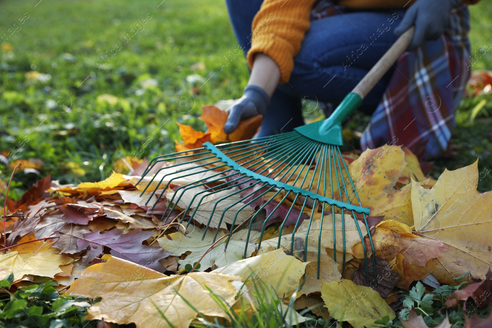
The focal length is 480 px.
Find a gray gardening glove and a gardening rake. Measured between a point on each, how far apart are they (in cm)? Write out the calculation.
Gray gardening glove: pixel (247, 106), depth ~ 100.5 cm
Gardening rake: pixel (277, 172), depth ~ 89.1 cm
Gap across the image ~ 14.7 cm
Depth gap = 100.5 - 89.1 = 11.4 cm
Straight-line distance = sqrt(gap across the image**2 + depth gap**2) = sqrt(14.7**2 + 11.4**2) = 18.6 cm
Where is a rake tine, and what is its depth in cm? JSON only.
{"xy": [354, 218], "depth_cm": 75.0}
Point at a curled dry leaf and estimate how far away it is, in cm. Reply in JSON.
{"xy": [121, 246], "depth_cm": 75.9}
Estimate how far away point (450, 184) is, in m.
0.760
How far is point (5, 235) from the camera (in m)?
0.790
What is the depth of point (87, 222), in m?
0.803
